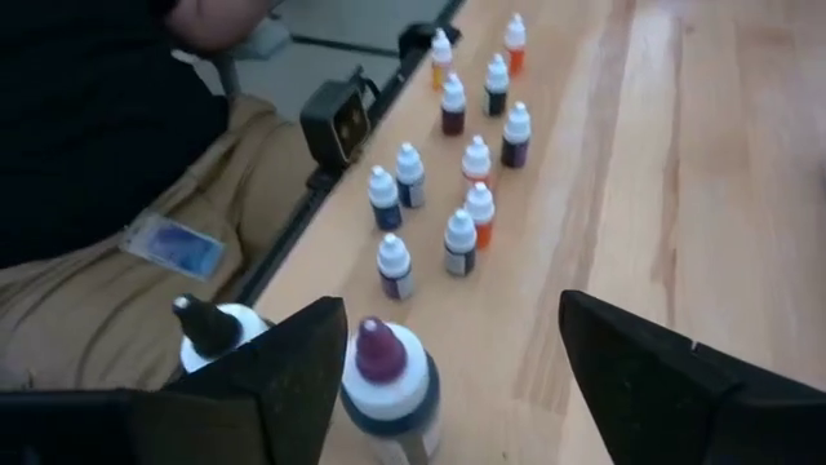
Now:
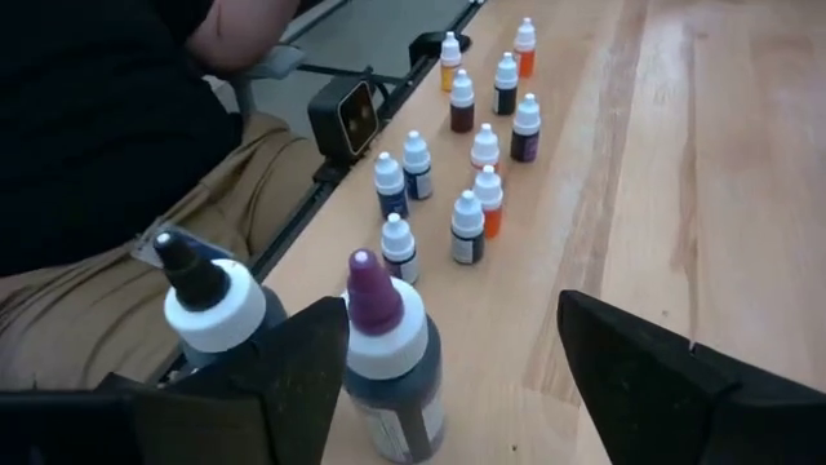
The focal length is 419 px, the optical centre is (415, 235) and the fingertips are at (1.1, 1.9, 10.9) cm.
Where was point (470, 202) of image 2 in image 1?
[463, 221]
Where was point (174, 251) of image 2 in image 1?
[190, 313]
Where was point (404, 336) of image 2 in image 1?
[407, 386]
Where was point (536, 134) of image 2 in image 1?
[526, 142]
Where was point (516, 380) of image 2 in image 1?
[506, 390]
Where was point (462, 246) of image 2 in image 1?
[455, 259]
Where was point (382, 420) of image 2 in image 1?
[388, 450]
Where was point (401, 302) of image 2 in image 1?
[405, 353]
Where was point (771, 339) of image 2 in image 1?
[740, 348]
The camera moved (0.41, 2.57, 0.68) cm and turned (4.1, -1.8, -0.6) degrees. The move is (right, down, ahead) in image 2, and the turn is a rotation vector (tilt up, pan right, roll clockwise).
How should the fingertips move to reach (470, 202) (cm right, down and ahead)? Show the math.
Same point in image 1: (463, 221)
Lens distortion: small
Corrected for the turn = (463, 221) rotated by (-4.1, 1.8, 0.6) degrees = (476, 252)
Disparity in y = 252 − 202 = 50 px
Pixels from centre = 252 − 235 = 17 px
Depth = (focal length × move down − pixels from centre × move ahead) ÷ disparity = (419 × 2.57 − 17 × 0.68) ÷ 50 = (1076.83 − 11.56) ÷ 50 = 1065.27 ÷ 50 = 21.3 cm
Right of the camera = (x − centre x) × depth ÷ focal length = (470 − 415) × 21.3 ÷ 419 = 2.8 cm
Down from the camera = (y − centre y) × depth ÷ focal length = (202 − 235) × 21.3 ÷ 419 = -1.7 cm
Offset = (right, down, depth) − fingertips = (2.8, -1.7, 21.3) − (1.1, 1.9, 10.9) = (1.7, -3.6, 10.4) cm
Is that point where the fingertips would close? no
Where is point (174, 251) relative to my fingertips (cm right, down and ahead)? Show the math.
Same point in image 1: (190, 313)
Lens distortion: small
Corrected for the turn = (190, 313) rotated by (-4.1, 1.8, 0.6) degrees = (202, 341)
Disparity in y = 341 − 251 = 90 px
Pixels from centre = 341 − 235 = 106 px
Depth = (focal length × move down − pixels from centre × move ahead) ÷ disparity = (419 × 2.57 − 106 × 0.68) ÷ 90 = (1076.83 − 72.08) ÷ 90 = 1004.75 ÷ 90 = 11.2 cm
Right of the camera = (x − centre x) × depth ÷ focal length = (174 − 415) × 11.2 ÷ 419 = -6.4 cm
Down from the camera = (y − centre y) × depth ÷ focal length = (251 − 235) × 11.2 ÷ 419 = 0.4 cm
Offset = (right, down, depth) − fingertips = (-6.4, 0.4, 11.2) − (1.1, 1.9, 10.9) = (-7.5, -1.5, 0.3) cm
Is that point where the fingertips would close? no
